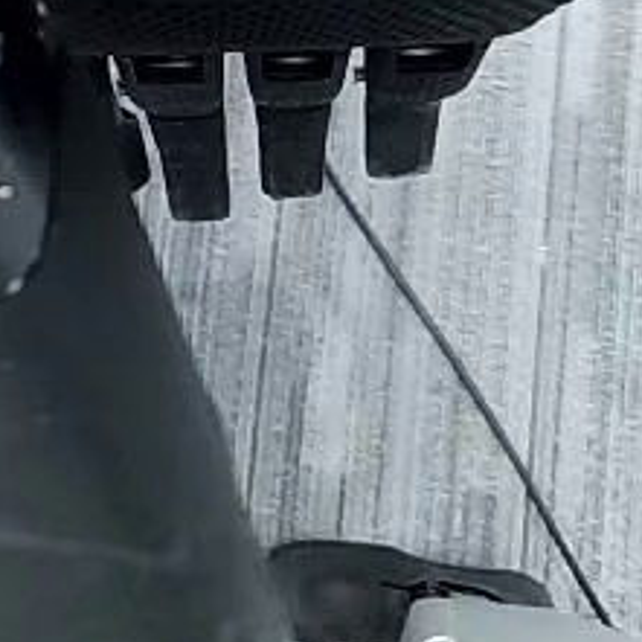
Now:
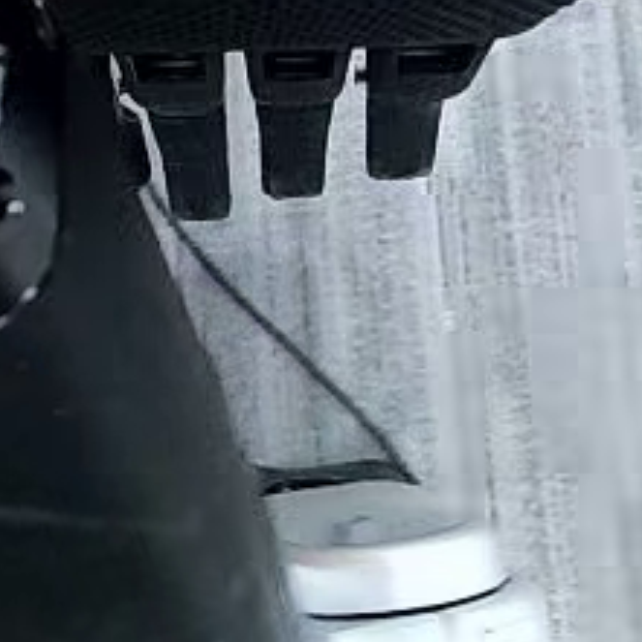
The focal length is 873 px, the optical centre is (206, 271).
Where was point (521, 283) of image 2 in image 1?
[623, 227]
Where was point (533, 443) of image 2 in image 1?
[608, 386]
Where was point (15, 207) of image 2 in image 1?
on the gripper
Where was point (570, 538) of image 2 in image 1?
[629, 485]
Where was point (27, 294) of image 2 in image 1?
on the gripper
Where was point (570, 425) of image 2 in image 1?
out of view
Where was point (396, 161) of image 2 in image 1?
on the gripper
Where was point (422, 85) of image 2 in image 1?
on the gripper
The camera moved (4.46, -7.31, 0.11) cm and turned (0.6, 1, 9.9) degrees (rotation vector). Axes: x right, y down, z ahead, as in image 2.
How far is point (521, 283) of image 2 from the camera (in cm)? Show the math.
Same point in image 1: (623, 227)
Lens distortion: small
Without the rotation = (623, 227) rotated by (-0.6, -1, -9.9) degrees = (591, 167)
Parallax in y = 167 - 283 = -116 px
Pixels from centre = 167 - 271 = -104 px
Depth = (focal length · move down - pixels from centre · move ahead) / parallax = (873 · (-7.31) - (-104) · 0.11) / (-116) = (-6381.63 - (-11.44)) / (-116) = -6370.19 / (-116) = 54.9 cm
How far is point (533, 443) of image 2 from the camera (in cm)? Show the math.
Same point in image 1: (608, 386)
Lens distortion: small
Without the rotation = (608, 386) rotated by (-0.6, -1, -9.9) degrees = (605, 325)
Parallax in y = 325 - 443 = -118 px
Pixels from centre = 325 - 271 = 54 px
Depth = (focal length · move down - pixels from centre · move ahead) / parallax = (873 · (-7.31) - 54 · 0.11) / (-118) = (-6381.63 - 5.94) / (-118) = -6387.57 / (-118) = 54.1 cm
